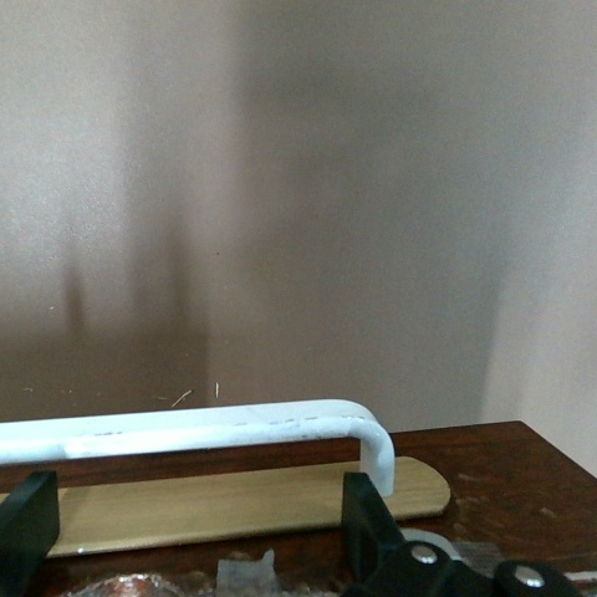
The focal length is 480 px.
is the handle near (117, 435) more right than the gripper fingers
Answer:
no
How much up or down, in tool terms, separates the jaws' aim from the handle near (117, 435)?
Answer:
2.6 cm up.
